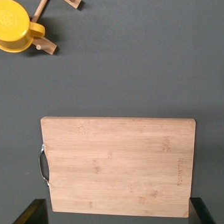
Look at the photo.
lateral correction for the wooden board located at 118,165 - Left
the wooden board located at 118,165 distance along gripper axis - 14.5 inches
